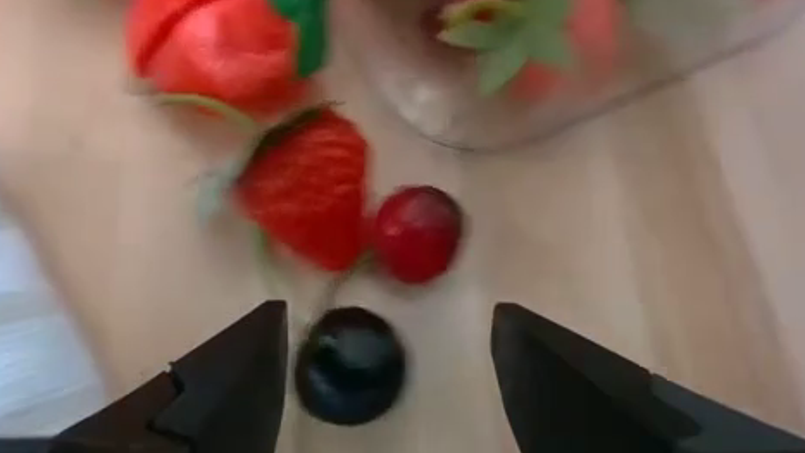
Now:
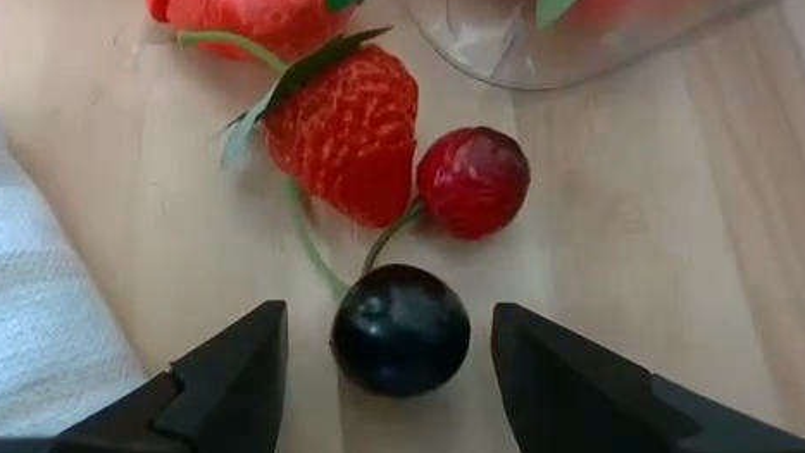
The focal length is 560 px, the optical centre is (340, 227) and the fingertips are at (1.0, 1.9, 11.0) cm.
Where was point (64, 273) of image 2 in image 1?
[44, 310]
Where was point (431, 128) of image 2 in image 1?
[383, 183]
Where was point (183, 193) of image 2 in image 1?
[158, 234]
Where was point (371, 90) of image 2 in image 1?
[331, 155]
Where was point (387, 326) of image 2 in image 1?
[339, 362]
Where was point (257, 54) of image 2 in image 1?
[230, 115]
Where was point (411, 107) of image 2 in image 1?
[365, 169]
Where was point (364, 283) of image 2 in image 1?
[321, 322]
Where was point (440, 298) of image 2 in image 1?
[386, 337]
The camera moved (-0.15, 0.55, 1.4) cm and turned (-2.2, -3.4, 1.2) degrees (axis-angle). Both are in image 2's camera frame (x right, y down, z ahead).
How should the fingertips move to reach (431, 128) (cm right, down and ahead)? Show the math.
Match in image 1: (383, 183)
Lens distortion: small
Without the rotation = (383, 183) rotated by (2.2, 3.4, -1.2) degrees = (416, 160)
Shift in y = 160 - 128 = 32 px
Pixels from centre = 160 - 227 = -67 px
Depth = (focal length * move down - pixels from centre * move ahead) / shift = (560 * 0.55 - (-67) * 1.4) / 32 = (308 - (-93.8)) / 32 = 401.8 / 32 = 12.6 cm
Right of the camera = (x - centre x) * depth / focal length = (431 - 340) * 12.6 / 560 = 2.0 cm
Down from the camera = (y - centre y) * depth / focal length = (128 - 227) * 12.6 / 560 = -2.2 cm
Offset = (right, down, depth) - fingertips = (2.0, -2.2, 12.6) - (1.0, 1.9, 11.0) = (1.0, -4.1, 1.6) cm
Is that point where the fingertips would close? no
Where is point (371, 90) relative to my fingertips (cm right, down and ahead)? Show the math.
Match in image 1: (331, 155)
Lens distortion: small
Without the rotation = (331, 155) rotated by (2.2, 3.4, -1.2) degrees = (363, 133)
Shift in y = 133 - 90 = 43 px
Pixels from centre = 133 - 227 = -94 px
Depth = (focal length * move down - pixels from centre * move ahead) / shift = (560 * 0.55 - (-94) * 1.4) / 43 = (308 - (-131.6)) / 43 = 439.6 / 43 = 10.2 cm
Right of the camera = (x - centre x) * depth / focal length = (371 - 340) * 10.2 / 560 = 0.6 cm
Down from the camera = (y - centre y) * depth / focal length = (90 - 227) * 10.2 / 560 = -2.5 cm
Offset = (right, down, depth) - fingertips = (0.6, -2.5, 10.2) - (1.0, 1.9, 11.0) = (-0.4, -4.4, -0.8) cm
Is that point where the fingertips would close? no
